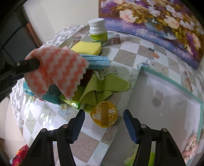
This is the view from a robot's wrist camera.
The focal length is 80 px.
Operator: Give the 3D distance separating the yellow sponge at (86, 48) and the green label at (99, 37). (in centimetres)
Robot: 6.0 centimeters.
Operator: Give the 3D distance separating the blue face mask at (98, 61) and the round yellow packet at (104, 117). (in centimetres)
Robot: 10.9 centimeters.
Operator: The round yellow packet at (104, 117) less wide than 3.3 centimeters? Yes or no?
Robot: No.
Operator: For this image, determine the depth of the green cloth at (102, 89). (in centimetres)
Robot: 17.0 centimeters.
Operator: So how far away from us is the green label at (99, 37) in this picture? (in centimetres)
Robot: 21.8 centimeters.
